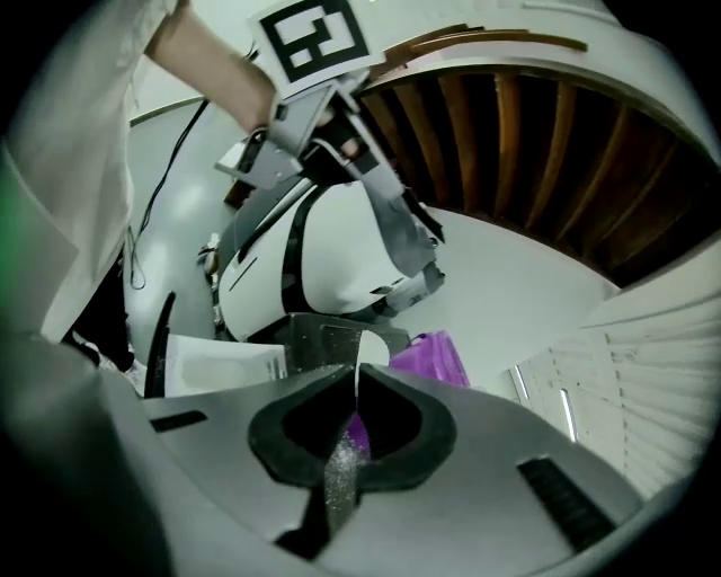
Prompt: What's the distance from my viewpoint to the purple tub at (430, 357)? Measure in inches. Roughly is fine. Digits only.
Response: 7

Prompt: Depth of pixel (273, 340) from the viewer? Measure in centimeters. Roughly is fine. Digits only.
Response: 26

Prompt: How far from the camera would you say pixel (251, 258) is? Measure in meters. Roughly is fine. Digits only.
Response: 0.54

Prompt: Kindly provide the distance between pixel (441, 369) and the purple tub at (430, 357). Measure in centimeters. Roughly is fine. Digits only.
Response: 2

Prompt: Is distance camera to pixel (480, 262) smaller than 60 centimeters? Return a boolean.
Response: False

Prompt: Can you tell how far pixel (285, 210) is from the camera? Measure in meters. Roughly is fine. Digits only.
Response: 0.49

